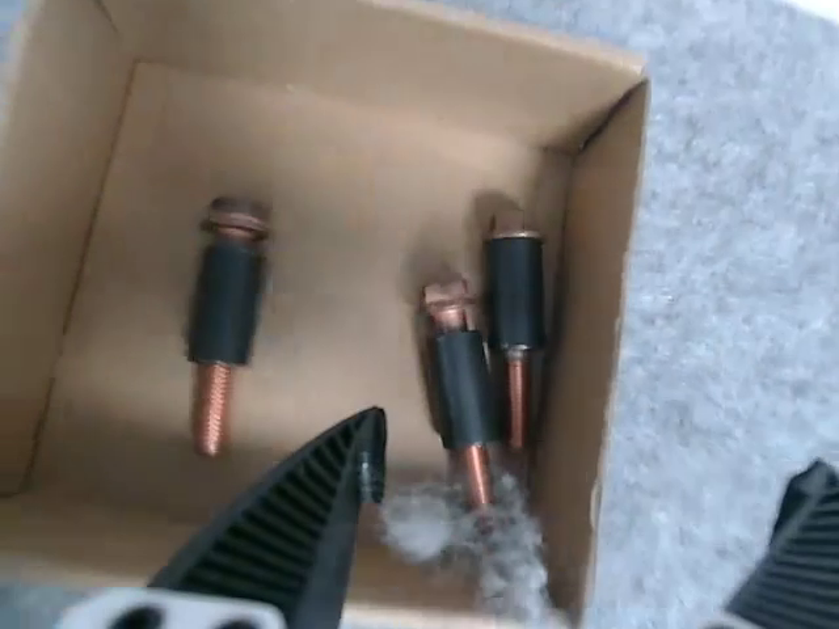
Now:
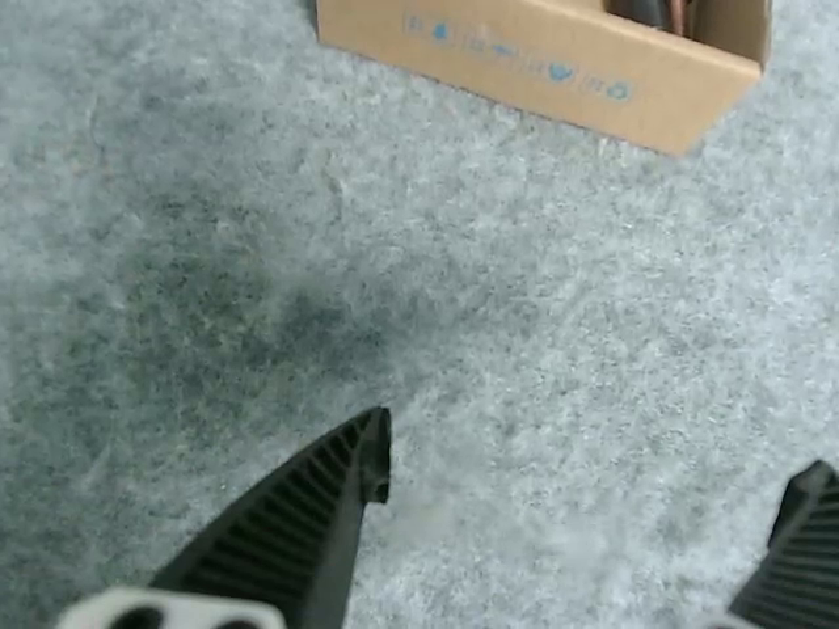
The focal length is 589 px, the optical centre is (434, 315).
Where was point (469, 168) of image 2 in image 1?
out of view
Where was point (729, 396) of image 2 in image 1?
out of view
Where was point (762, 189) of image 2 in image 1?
[630, 603]
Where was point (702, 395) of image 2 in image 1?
out of view
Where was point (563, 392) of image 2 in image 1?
out of view
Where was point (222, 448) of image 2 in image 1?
out of view
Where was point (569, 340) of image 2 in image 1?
out of view
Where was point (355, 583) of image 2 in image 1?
out of view
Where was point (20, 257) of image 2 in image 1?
out of view
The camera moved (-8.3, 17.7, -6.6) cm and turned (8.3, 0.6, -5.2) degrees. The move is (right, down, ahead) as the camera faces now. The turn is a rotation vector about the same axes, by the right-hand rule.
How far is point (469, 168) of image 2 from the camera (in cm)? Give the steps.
Same point in image 1: out of view, so can't triangulate
Estimated depth ≈ 22.4 cm
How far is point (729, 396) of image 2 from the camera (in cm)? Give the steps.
Same point in image 1: out of view, so can't triangulate
Estimated depth ≈ 21.5 cm
